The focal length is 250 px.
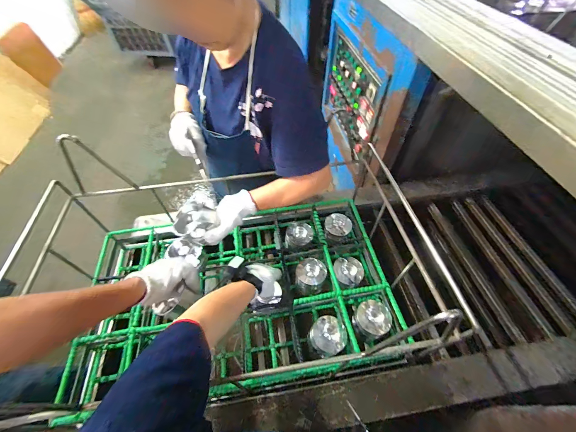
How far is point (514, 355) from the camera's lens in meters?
0.652

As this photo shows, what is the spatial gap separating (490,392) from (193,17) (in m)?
1.022

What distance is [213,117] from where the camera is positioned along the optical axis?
65.8 centimetres

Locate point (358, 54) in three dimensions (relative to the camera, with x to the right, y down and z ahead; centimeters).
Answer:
(27.6, -62.9, 98.4)

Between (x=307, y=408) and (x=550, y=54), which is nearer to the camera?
(x=550, y=54)

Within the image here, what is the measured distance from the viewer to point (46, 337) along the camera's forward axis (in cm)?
35.1

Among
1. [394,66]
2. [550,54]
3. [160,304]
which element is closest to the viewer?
[550,54]

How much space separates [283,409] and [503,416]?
476mm

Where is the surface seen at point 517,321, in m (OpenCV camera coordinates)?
(0.674, 0.309, 0.742)

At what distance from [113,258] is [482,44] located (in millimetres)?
1092

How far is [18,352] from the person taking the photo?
1.068ft

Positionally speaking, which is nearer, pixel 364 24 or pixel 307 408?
pixel 307 408

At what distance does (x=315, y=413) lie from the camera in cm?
57.5

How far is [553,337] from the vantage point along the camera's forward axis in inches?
26.70

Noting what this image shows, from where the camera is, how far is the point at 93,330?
67.9cm

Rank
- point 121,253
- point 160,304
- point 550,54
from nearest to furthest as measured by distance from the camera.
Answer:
point 550,54 → point 160,304 → point 121,253

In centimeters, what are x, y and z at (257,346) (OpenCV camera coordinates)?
(-8.1, 34.6, 66.9)

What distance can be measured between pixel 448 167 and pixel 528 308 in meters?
0.531

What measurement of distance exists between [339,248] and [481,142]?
66.0cm

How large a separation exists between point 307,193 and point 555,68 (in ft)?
1.611

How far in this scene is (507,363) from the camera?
2.104 ft

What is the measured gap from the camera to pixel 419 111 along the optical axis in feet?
2.960

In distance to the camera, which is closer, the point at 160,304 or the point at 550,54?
the point at 550,54
